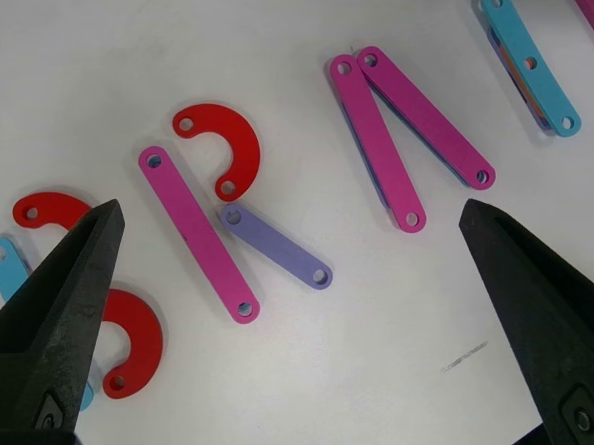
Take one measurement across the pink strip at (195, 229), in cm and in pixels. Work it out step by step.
Physical size ≈ 13.1 cm
Edge pixels: (146, 149), (251, 320)
Apparent size = √((251 - 146)² + (320 - 149)²) = 201 px
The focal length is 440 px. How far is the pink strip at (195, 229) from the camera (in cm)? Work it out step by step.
Depth = focal length × physical size / apparent size = 440 × 13.1 / 201 = 28.7 cm
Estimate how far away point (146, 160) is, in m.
0.280
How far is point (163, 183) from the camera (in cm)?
28.1
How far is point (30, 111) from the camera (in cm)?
28.4
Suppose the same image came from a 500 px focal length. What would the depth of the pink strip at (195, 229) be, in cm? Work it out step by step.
Depth = focal length × physical size / apparent size = 500 × 13.1 / 201 = 32.6 cm
